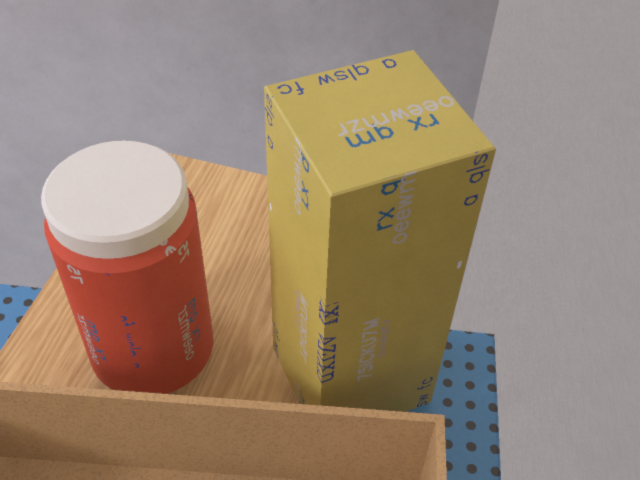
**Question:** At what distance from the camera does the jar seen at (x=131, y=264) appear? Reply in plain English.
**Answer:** Looking through the camera, the jar seen at (x=131, y=264) is about 364 millimeters away.

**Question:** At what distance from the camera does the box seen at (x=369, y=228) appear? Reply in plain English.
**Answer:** The z-distance from the camera to the box seen at (x=369, y=228) is 312 millimeters.

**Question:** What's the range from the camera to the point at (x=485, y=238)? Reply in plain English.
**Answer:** The distance from the camera to the point at (x=485, y=238) comes out to 1789 millimeters.

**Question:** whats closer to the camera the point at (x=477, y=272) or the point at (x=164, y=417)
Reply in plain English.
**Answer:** Between the point at (x=477, y=272) and the point at (x=164, y=417), the one closer to the camera is the point at (x=164, y=417).

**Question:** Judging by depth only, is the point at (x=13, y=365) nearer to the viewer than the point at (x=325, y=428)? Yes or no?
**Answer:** No

